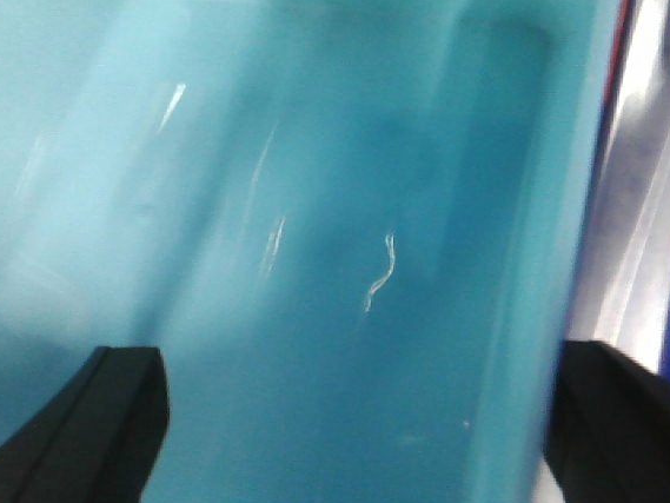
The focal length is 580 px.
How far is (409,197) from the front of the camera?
20.3cm

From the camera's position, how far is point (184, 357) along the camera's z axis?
219 mm

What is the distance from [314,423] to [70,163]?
0.145 metres

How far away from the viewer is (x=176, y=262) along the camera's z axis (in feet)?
0.725

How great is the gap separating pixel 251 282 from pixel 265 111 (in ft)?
0.216

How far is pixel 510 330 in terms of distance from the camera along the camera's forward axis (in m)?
0.193

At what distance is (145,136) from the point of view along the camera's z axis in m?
0.233

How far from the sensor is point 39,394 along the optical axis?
9.08 inches

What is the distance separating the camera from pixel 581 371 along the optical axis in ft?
0.335

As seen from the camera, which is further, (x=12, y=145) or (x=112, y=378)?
(x=12, y=145)

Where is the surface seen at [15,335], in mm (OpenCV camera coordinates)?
(-120, 31, 225)

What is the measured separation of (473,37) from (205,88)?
10.9cm

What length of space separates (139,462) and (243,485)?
0.349 feet

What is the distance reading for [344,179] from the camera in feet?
0.687

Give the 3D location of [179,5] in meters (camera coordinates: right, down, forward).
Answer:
(-0.069, -0.109, 0.256)

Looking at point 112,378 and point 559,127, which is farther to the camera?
point 559,127

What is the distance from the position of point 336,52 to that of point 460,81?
5.3 centimetres

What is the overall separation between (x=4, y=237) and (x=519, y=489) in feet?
0.727

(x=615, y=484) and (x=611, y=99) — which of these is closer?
(x=615, y=484)

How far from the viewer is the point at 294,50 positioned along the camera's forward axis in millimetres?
235

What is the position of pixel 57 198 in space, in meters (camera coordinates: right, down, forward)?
(-0.112, -0.022, 0.238)
